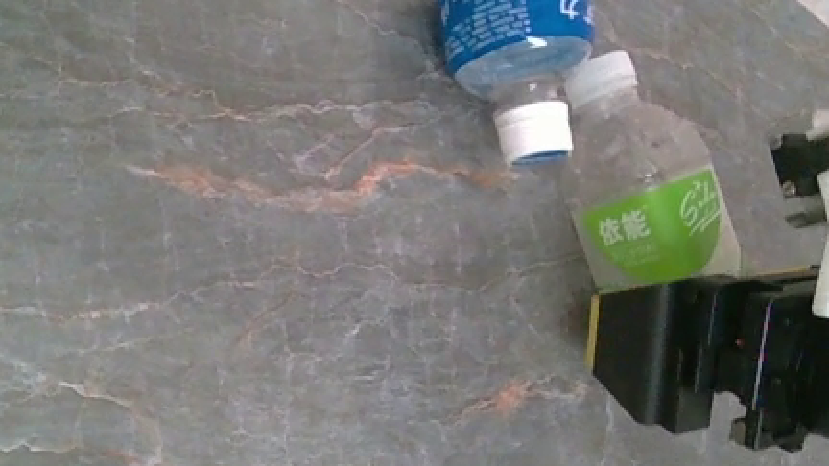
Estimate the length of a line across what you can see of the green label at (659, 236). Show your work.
True span ~ 5.2 cm
Opposite edges: (605, 255), (719, 216)
Apparent span = sqrt((719 - 605)**2 + (255 - 216)**2) = 120 px
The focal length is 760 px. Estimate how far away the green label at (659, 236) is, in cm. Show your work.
Depth = focal length * true span / apparent span = 760 * 5.2 / 120 = 32.9 cm
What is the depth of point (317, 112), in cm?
31.1
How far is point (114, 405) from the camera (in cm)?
25.1
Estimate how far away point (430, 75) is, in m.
0.344
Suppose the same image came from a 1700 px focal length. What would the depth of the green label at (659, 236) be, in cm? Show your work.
Depth = focal length * true span / apparent span = 1700 * 5.2 / 120 = 73.7 cm
